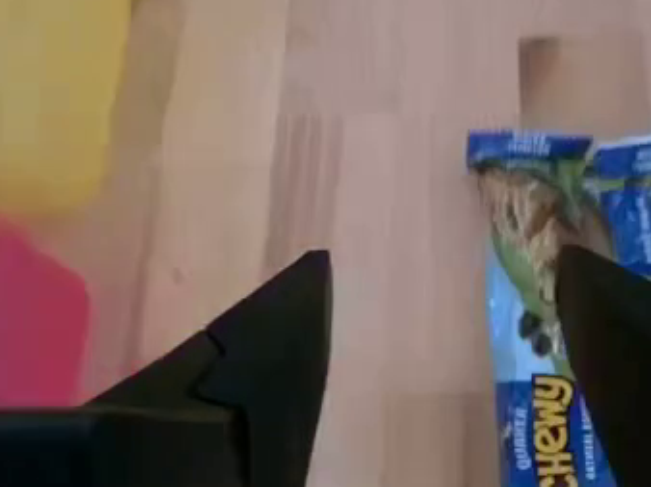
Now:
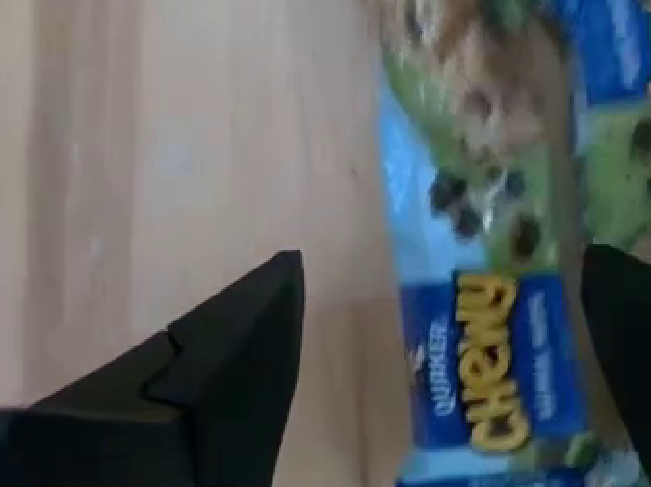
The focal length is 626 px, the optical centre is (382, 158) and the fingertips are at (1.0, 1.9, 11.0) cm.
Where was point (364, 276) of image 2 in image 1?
[472, 376]
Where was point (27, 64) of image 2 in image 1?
[265, 220]
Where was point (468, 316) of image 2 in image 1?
[542, 404]
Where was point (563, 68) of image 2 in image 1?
[610, 249]
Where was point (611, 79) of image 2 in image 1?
[639, 257]
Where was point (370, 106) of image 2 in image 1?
[481, 269]
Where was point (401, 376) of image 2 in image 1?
[494, 444]
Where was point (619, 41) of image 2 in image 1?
[644, 232]
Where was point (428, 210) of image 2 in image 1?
[517, 334]
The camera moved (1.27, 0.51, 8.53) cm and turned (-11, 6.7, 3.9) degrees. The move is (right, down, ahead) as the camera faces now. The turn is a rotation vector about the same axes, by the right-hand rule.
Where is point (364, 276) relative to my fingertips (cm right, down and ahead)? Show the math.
Match in image 1: (472, 376)
Lens distortion: small
Corrected for the turn = (472, 376) rotated by (11, -6.7, -3.9) degrees = (405, 243)
Parallax in x = 405 - 364 = 41 px
Pixels from centre = 405 - 382 = 23 px
Depth = (focal length * move right - pixels from centre * move ahead) / parallax = (626 * 1.27 - 23 * 8.53) / 41 = (795.02 - 196.19) / 41 = 598.83 / 41 = 14.6 cm
Right of the camera = (x - centre x) * depth / focal length = (364 - 382) * 14.6 / 626 = -0.4 cm
Down from the camera = (y - centre y) * depth / focal length = (276 - 158) * 14.6 / 626 = 2.8 cm
From the fingertips = (right, down, depth) - fingertips = (-0.4, 2.8, 14.6) - (1.0, 1.9, 11.0) = (-1.4, 0.9, 3.6) cm
Would the fingertips close on that exact spot? no
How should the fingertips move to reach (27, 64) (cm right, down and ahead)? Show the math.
Match in image 1: (265, 220)
Lens distortion: small
Corrected for the turn = (265, 220) rotated by (11, -6.7, -3.9) degrees = (188, 110)
Parallax in x = 188 - 27 = 161 px
Pixels from centre = 188 - 382 = -194 px
Depth = (focal length * move right - pixels from centre * move ahead) / parallax = (626 * 1.27 - (-194) * 8.53) / 161 = (795.02 - (-1654.82)) / 161 = 2449.84 / 161 = 15.2 cm
Right of the camera = (x - centre x) * depth / focal length = (27 - 382) * 15.2 / 626 = -8.6 cm
Down from the camera = (y - centre y) * depth / focal length = (64 - 158) * 15.2 / 626 = -2.3 cm
From the fingertips = (right, down, depth) - fingertips = (-8.6, -2.3, 15.2) - (1.0, 1.9, 11.0) = (-9.6, -4.2, 4.2) cm
Would the fingertips close on that exact spot? no
